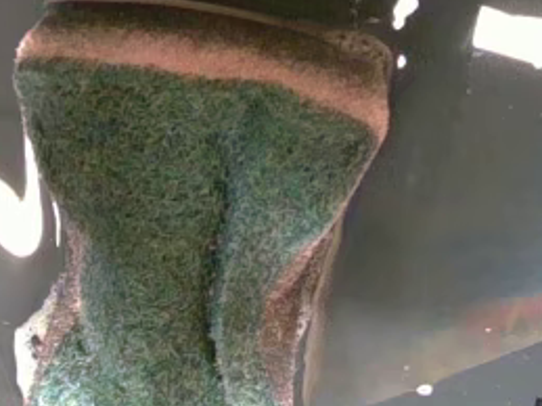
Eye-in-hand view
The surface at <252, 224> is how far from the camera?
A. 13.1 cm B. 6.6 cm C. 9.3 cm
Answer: C
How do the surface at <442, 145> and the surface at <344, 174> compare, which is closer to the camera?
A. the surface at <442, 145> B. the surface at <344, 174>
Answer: B
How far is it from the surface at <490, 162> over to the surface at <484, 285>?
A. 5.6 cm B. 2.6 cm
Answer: B
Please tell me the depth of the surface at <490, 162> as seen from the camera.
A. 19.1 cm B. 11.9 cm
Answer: B
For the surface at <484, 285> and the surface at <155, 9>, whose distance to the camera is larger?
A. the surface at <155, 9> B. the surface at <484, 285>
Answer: B
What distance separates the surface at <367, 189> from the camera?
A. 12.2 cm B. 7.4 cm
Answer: A
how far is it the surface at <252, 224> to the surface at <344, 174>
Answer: 1.4 cm
